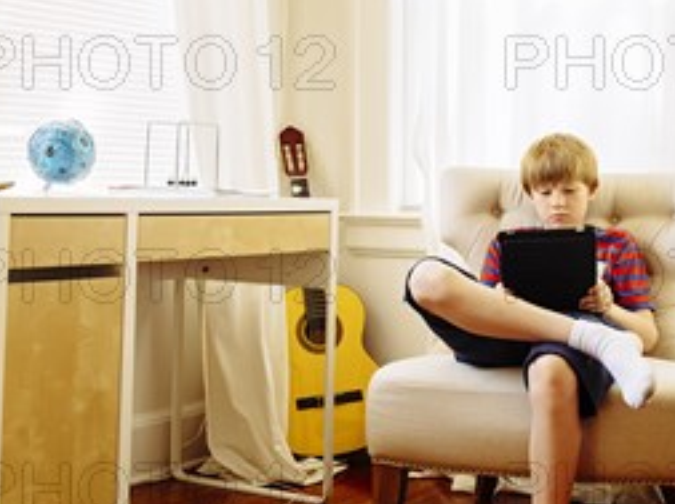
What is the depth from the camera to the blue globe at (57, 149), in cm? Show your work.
Opposite edges: (26, 153), (96, 153)
Real span parallel to the image plane ≈ 15.2 cm
Span in pixels = 96 - 26 = 70 px
Focal length ≈ 1180 px
Distance from the camera = focal length · real span / span in pixels = 1180 · 15.2 / 70 = 256.2 cm
